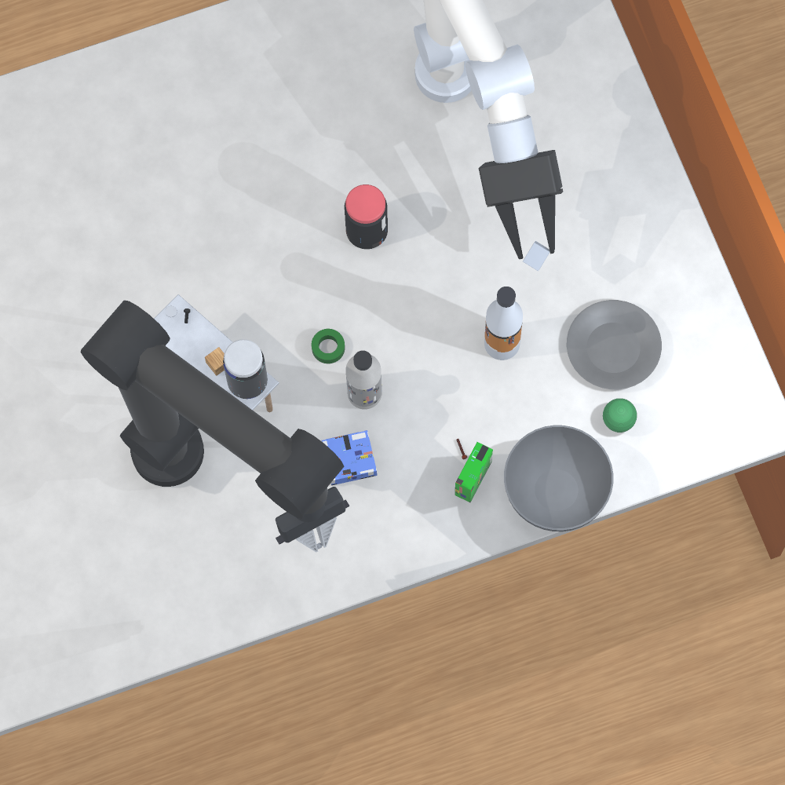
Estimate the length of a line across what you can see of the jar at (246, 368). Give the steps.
True span ≈ 6.3 cm
Opposite edges: (225, 373), (265, 365)
Span in pixels = √((265 − 225)² + (373 − 365)²) = 41 px
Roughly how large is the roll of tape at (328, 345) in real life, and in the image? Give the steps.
True span ≈ 5.8 cm
Opposite edges: (328, 329), (328, 363)
Span in pixels = 363 − 329 = 34 px
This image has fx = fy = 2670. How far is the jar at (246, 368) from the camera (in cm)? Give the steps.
Distance = focal length × true span ÷ span in pixels = 2670 × 6.3 ÷ 41 = 410.3 cm
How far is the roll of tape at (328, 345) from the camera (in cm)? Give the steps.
Distance = focal length × true span ÷ span in pixels = 2670 × 5.8 ÷ 34 = 455.5 cm
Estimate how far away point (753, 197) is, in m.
4.361
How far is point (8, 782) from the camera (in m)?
5.028
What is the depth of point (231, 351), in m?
4.197
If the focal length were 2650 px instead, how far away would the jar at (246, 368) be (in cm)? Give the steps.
Distance = focal length × true span ÷ span in pixels = 2650 × 6.3 ÷ 41 = 407.2 cm
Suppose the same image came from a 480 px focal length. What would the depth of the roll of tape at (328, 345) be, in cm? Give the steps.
Distance = focal length × true span ÷ span in pixels = 480 × 5.8 ÷ 34 = 81.9 cm
